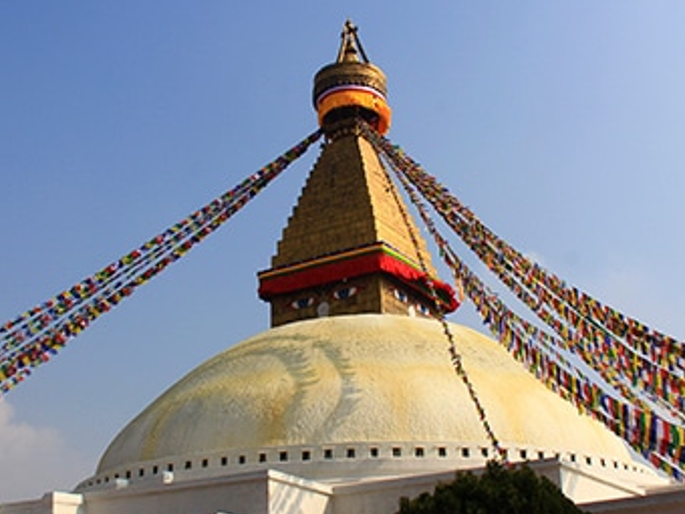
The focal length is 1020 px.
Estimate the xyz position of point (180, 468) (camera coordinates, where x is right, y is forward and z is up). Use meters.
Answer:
(-3.28, 20.49, -4.28)

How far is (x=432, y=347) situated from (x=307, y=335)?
2976mm

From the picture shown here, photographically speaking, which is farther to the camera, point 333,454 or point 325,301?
point 325,301

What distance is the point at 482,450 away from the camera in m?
19.6

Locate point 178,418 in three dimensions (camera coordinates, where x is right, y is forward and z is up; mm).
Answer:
(-3505, 21634, -3443)

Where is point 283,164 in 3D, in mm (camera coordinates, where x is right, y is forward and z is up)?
(-1569, 26935, 2441)

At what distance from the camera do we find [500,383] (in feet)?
70.2

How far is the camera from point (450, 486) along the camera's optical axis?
12.9 m

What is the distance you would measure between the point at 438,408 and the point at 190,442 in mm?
5132

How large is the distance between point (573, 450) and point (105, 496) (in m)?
9.46

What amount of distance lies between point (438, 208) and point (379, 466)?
5.79 m

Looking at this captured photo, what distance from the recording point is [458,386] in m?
20.9

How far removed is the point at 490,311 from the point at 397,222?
9.89 meters

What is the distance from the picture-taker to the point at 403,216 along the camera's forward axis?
28.8m

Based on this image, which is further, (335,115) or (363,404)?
(335,115)

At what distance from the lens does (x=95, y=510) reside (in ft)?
66.4

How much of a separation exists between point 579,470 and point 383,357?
212 inches

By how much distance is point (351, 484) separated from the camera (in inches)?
749

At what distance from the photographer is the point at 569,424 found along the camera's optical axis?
21.2m

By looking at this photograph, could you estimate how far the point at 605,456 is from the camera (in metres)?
21.2

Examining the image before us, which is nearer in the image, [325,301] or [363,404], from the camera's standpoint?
[363,404]
